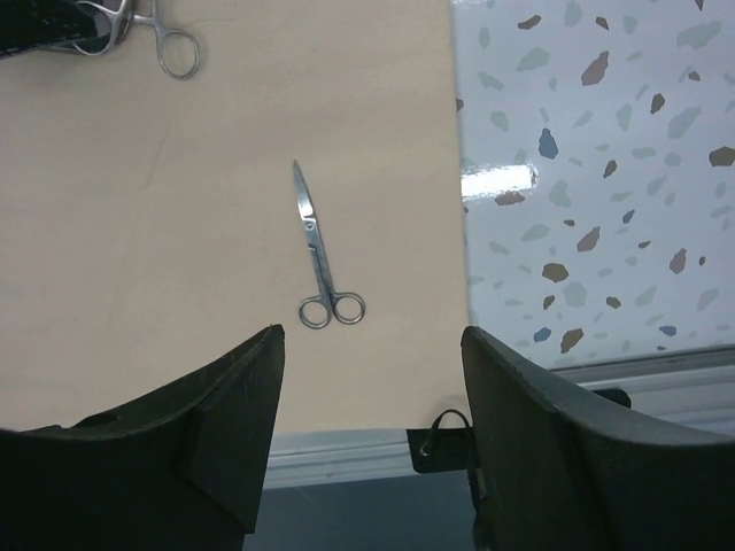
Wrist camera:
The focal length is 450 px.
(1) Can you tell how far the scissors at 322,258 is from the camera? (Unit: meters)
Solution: Around 0.351 m.
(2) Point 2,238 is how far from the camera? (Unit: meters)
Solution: Around 0.349 m.
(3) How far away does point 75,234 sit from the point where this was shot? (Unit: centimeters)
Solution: Around 34.7 cm.
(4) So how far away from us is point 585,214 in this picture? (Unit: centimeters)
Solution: Around 33.4 cm.
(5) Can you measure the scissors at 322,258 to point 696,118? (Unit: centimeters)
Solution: Around 28.0 cm.
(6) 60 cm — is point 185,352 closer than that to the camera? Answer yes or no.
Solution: Yes.
